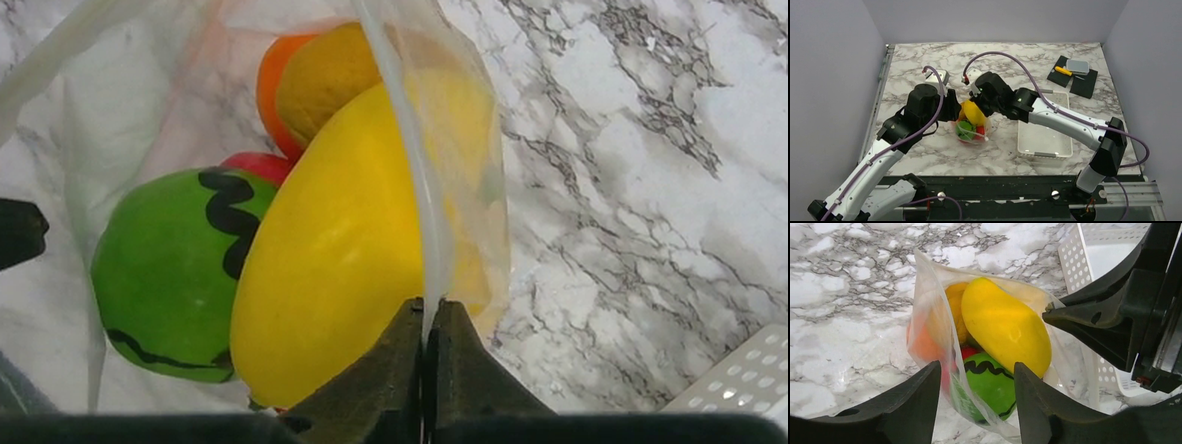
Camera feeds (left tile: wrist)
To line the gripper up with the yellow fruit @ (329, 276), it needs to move 3 centimeters left.
